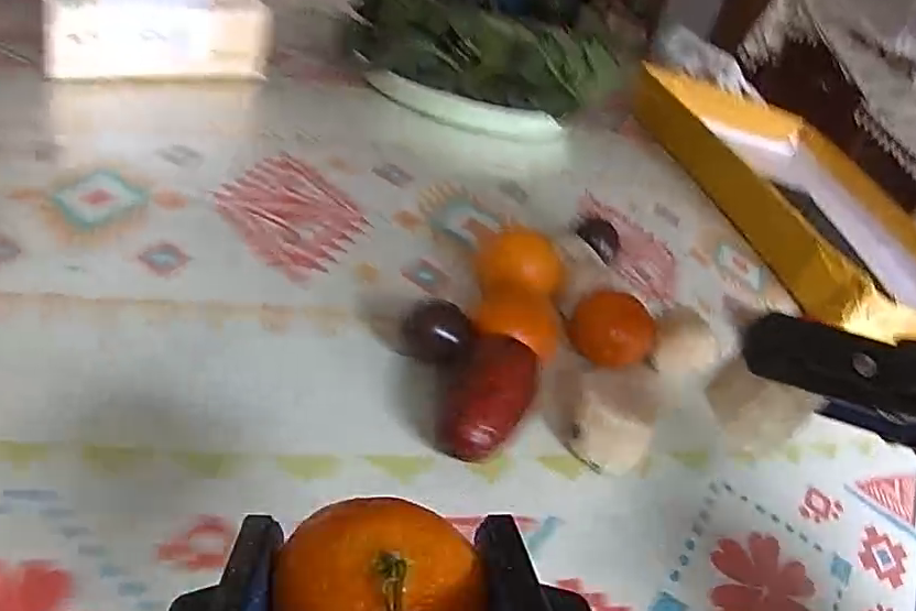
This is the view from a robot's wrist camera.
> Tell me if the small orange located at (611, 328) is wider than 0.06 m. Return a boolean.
False
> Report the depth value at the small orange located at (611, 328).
~0.261 m
